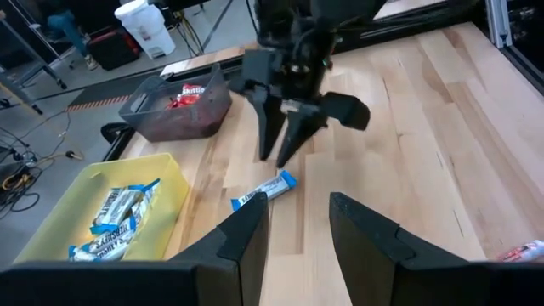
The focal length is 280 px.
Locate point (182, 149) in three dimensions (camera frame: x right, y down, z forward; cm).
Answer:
(-17.7, -1.2, 53.0)

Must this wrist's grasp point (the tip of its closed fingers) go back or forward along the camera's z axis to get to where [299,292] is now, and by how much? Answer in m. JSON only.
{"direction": "forward", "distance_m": 0.179}

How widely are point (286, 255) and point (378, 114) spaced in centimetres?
25.8

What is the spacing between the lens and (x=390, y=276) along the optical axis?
0.061 meters

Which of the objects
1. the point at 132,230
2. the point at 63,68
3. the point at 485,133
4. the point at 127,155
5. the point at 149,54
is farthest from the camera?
the point at 63,68

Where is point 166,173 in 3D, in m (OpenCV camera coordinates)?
(-0.155, 0.026, 0.392)

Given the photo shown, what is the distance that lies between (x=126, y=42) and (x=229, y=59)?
3563mm

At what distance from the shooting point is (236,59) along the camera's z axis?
26.73 inches

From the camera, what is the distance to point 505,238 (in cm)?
26.2

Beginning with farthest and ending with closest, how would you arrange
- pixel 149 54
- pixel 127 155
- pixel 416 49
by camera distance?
pixel 149 54, pixel 127 155, pixel 416 49

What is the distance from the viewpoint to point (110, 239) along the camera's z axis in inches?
16.00

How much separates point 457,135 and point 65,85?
4.867 m

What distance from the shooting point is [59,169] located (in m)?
2.414

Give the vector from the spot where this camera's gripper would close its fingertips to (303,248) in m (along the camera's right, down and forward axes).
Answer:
(0.024, 0.089, 0.211)

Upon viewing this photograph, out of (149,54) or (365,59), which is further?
(149,54)

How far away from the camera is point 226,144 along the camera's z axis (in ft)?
1.626

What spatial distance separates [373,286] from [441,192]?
0.296 metres

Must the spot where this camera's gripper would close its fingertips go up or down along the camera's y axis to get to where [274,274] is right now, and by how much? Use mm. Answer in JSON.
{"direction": "down", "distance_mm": 116}

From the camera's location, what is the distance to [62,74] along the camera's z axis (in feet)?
13.799

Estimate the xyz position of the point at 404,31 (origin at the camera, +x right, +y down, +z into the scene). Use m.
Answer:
(0.258, -0.248, 0.543)

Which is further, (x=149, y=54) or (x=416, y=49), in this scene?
(x=149, y=54)

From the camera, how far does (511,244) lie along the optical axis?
25.8 cm

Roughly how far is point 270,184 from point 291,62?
0.175m

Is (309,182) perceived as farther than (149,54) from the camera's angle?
No

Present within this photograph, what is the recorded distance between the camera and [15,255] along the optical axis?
5.972 feet

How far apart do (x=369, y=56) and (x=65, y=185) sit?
2.544m

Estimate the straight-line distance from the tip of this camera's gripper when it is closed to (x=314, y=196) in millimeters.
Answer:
260
